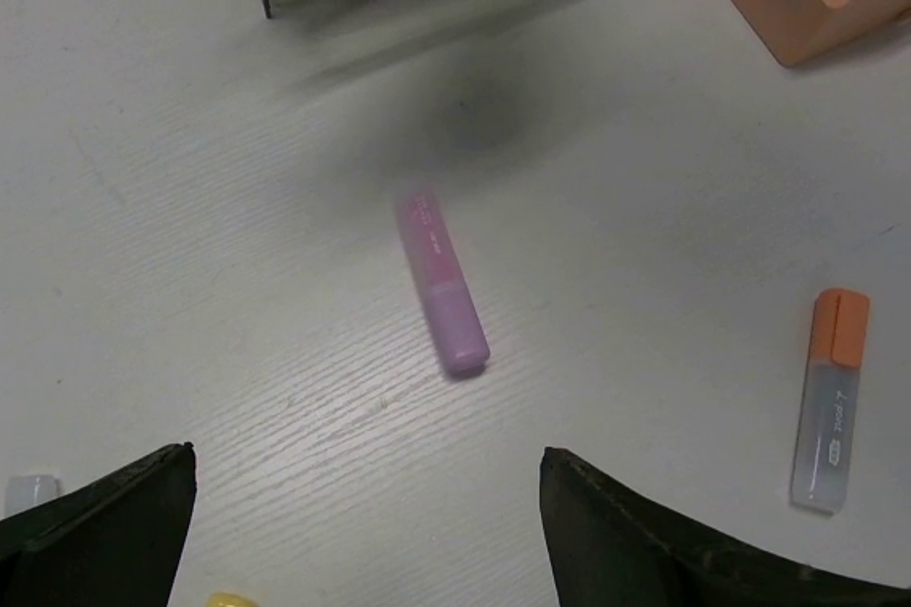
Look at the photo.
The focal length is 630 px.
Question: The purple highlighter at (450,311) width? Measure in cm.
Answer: 2.4 centimeters

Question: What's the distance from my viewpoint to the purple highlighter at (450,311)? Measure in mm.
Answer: 322 millimeters

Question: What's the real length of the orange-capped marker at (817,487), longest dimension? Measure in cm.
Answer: 11.4 centimeters

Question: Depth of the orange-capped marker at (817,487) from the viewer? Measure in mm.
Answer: 305 millimeters

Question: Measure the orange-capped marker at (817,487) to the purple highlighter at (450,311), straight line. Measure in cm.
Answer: 20.0 centimeters

